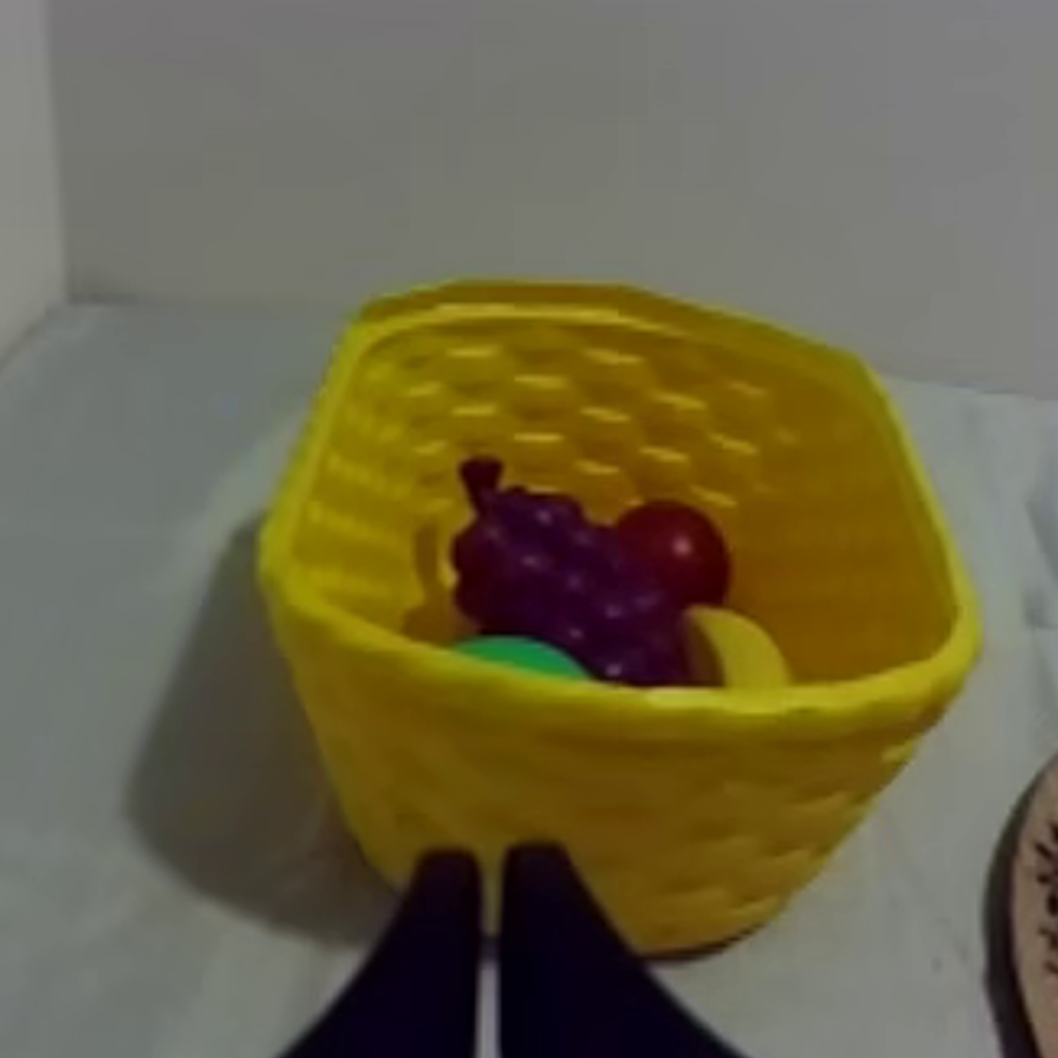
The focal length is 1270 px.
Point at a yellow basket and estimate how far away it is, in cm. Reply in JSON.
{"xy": [607, 779], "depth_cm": 29.5}
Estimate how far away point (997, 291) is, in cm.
64.7
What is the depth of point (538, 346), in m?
0.475
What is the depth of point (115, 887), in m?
0.370
